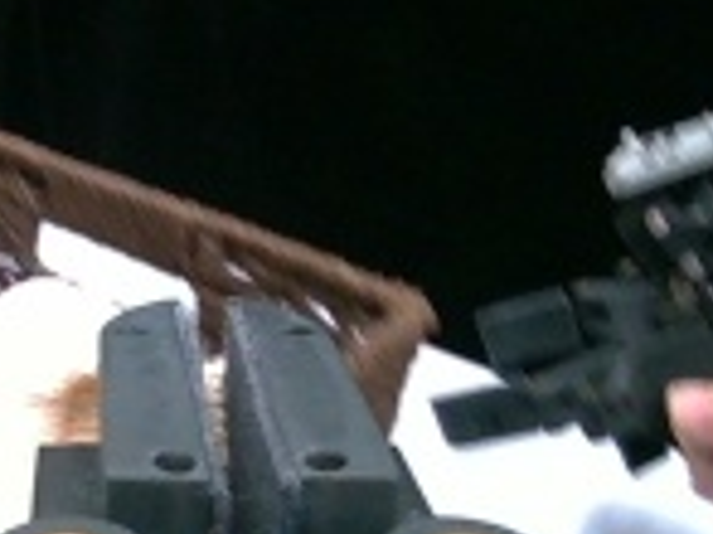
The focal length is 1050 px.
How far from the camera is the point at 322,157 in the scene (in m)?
1.517

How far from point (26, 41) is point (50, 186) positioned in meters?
1.320

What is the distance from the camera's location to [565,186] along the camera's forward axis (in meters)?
1.336

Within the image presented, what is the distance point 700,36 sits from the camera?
121.0 centimetres

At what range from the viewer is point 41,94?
1.716m

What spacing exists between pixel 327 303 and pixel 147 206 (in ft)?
0.271

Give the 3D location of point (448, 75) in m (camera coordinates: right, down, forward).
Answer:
(0.103, -0.235, 1.381)

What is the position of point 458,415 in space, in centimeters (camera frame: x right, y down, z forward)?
(3.6, 5.7, 42.2)

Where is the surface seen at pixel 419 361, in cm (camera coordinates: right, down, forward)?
(3.1, 5.1, 58.9)

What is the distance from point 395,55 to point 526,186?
0.239m

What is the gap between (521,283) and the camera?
4.538ft

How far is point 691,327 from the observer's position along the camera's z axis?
0.401 meters

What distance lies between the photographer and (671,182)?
1.348ft

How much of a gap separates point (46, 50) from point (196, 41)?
0.285 meters

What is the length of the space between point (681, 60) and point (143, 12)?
31.30 inches

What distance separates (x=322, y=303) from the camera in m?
0.391

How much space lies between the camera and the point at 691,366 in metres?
0.401
